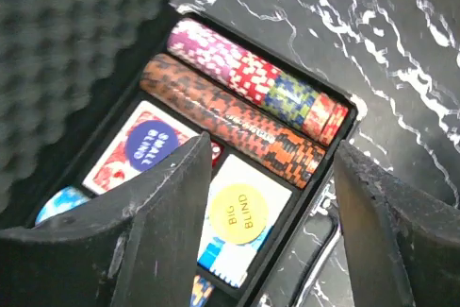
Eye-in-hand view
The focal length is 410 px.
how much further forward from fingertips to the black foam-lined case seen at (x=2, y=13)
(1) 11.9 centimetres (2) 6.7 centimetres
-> (1)
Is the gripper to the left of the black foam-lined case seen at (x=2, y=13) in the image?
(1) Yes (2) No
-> (2)
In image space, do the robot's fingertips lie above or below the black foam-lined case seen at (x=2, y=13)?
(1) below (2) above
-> (1)
